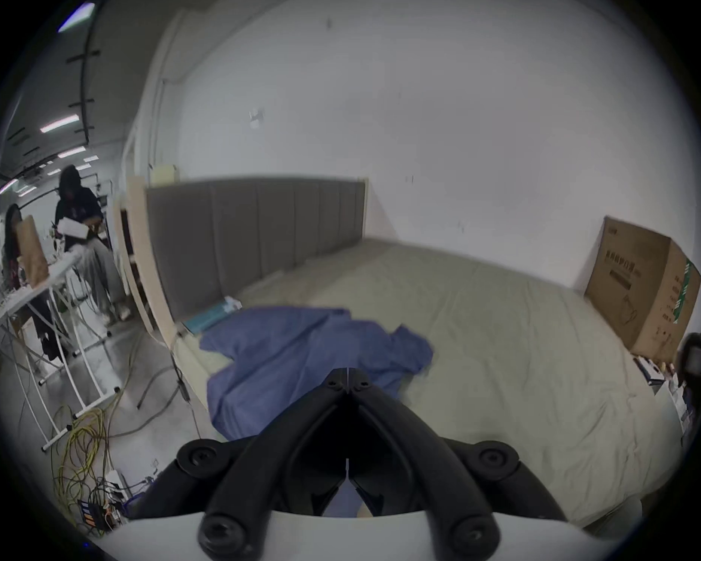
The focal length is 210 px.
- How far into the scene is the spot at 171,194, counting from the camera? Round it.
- Approximately 33 cm.
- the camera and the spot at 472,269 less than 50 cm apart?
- No
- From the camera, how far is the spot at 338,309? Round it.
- It's about 51 cm away.
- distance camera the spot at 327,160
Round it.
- Depth: 128 cm.
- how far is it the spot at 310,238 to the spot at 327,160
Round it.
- Close to 77 cm.
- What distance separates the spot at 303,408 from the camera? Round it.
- I'd estimate 7 cm.
